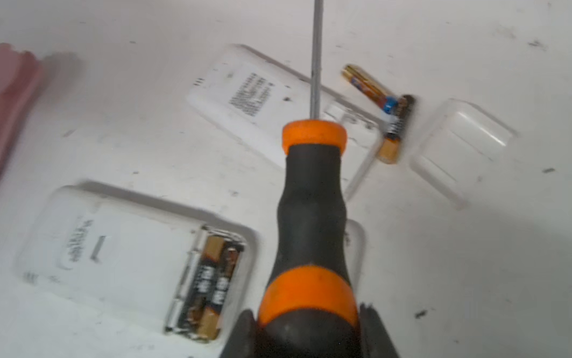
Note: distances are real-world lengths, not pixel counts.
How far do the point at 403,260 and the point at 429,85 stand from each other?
106mm

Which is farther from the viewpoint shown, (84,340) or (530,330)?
(84,340)

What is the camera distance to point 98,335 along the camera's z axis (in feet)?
0.720

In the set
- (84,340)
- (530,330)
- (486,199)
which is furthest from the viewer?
(84,340)

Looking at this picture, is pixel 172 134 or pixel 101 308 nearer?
pixel 101 308

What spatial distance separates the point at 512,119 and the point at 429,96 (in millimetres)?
50

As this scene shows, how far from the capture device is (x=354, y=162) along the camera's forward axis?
0.691ft

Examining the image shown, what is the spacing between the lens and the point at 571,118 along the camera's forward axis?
20.3 centimetres

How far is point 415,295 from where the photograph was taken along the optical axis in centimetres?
19.2

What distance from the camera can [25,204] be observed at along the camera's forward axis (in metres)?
0.258

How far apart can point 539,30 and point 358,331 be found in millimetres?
243

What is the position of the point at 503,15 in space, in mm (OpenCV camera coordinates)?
(154, -108, 234)

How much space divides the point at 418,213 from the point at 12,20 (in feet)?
1.238

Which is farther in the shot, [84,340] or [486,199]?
[84,340]

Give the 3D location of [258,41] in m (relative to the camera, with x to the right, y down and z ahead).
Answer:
(-0.020, -0.099, 0.267)

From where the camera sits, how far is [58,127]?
27.5 centimetres

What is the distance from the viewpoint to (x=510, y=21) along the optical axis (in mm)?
231

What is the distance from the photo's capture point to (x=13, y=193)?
0.862 ft

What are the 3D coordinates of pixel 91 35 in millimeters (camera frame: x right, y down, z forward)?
(-163, -114, 302)

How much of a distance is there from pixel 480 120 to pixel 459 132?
0.016 metres

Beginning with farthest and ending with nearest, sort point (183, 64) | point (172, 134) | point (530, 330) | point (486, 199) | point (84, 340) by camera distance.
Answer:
point (183, 64) → point (172, 134) → point (84, 340) → point (486, 199) → point (530, 330)

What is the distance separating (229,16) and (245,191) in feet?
0.462

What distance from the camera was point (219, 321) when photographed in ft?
0.653
